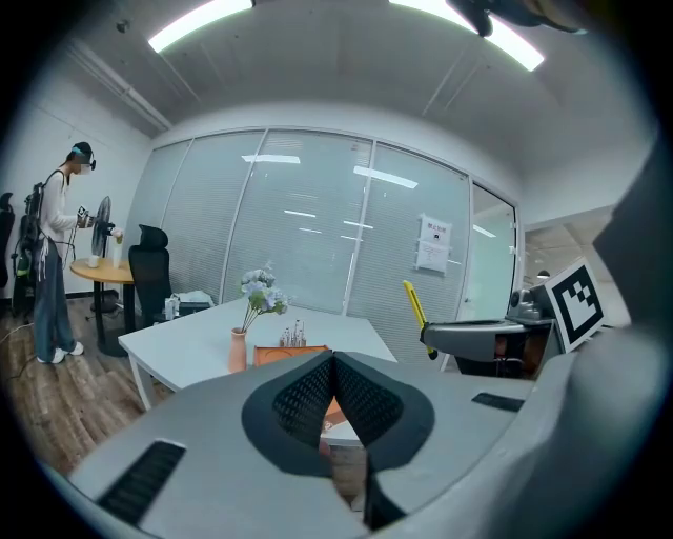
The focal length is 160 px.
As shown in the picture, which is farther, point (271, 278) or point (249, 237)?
point (249, 237)

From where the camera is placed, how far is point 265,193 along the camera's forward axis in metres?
1.296

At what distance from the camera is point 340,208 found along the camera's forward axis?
4.275ft

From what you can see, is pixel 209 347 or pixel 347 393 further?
pixel 209 347

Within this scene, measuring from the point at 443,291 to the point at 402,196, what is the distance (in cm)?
96.7

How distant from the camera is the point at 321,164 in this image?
130.9cm

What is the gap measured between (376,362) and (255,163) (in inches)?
72.09

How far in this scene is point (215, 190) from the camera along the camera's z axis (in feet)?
4.245

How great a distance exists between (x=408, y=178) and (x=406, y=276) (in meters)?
0.941

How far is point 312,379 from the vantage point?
72 millimetres

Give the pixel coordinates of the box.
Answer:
(286,356)

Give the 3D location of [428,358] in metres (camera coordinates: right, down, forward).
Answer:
(0.897, 0.876, 1.300)

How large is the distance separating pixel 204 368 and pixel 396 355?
1426 mm

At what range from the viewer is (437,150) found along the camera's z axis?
1.350m

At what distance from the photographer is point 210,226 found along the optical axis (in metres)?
1.289

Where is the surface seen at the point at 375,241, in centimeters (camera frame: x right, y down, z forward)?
(33.5, -23.0, 131.2)

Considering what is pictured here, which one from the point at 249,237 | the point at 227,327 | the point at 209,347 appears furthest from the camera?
the point at 249,237

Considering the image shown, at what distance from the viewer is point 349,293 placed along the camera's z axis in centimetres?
129.2
